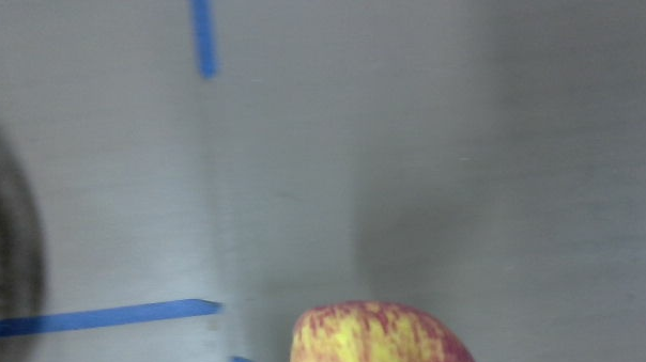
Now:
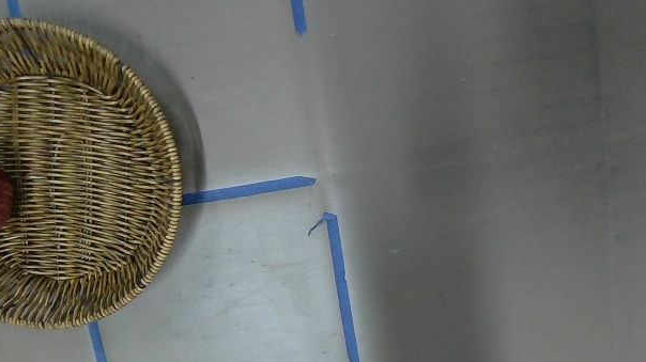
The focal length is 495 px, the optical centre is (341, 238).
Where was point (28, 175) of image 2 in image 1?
out of view
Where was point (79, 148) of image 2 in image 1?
out of view
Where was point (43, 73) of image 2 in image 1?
out of view
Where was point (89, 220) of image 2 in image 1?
out of view
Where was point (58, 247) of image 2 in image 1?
out of view
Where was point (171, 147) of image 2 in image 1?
out of view
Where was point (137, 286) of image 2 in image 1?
out of view
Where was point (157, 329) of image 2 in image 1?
out of view
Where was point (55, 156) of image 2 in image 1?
out of view
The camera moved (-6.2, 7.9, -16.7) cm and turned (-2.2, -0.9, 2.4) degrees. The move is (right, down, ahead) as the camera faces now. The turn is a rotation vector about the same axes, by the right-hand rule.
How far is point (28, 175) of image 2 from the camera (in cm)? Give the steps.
Match in image 1: out of view, so can't triangulate
Depth: about 43.2 cm
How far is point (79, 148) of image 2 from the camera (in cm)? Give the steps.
Match in image 1: out of view, so can't triangulate
Depth: about 42.8 cm
